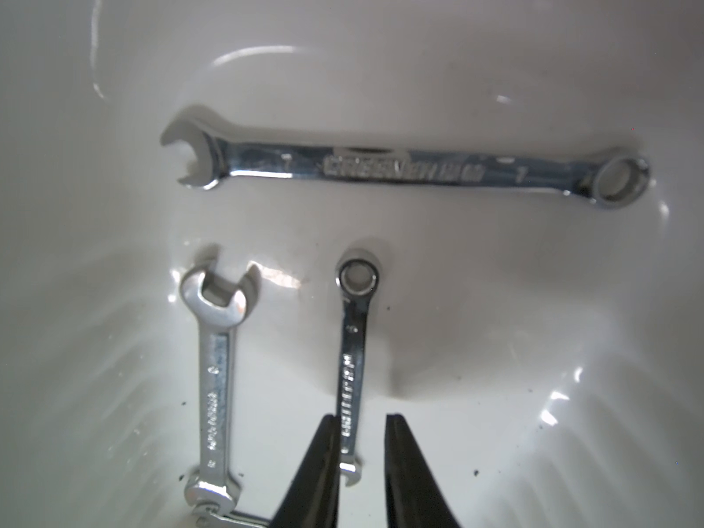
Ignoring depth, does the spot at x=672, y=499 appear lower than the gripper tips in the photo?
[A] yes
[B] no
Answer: [A] yes
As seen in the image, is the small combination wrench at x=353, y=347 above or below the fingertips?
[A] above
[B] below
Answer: [A] above
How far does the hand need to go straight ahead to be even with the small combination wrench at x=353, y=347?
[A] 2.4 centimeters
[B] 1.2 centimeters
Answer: [B] 1.2 centimeters
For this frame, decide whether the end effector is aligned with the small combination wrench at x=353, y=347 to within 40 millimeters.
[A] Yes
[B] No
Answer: [A] Yes
